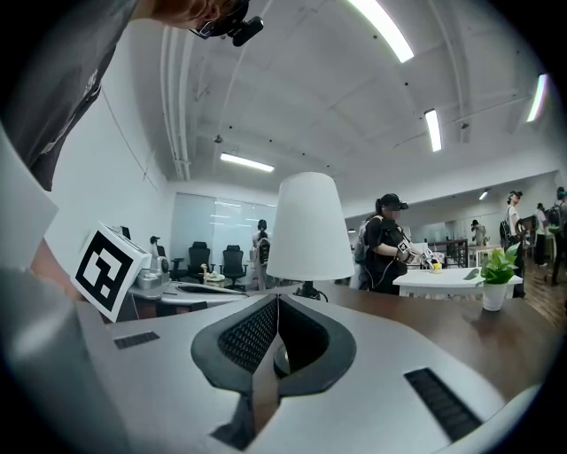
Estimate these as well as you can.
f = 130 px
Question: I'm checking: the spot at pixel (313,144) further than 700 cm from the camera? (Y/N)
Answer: N

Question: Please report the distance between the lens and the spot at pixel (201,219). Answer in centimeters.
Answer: The spot at pixel (201,219) sits about 314.7 cm away.

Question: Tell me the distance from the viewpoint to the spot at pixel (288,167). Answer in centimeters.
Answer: 400.9 cm, roughly.

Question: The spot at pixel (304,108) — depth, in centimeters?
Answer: 215.5 cm.

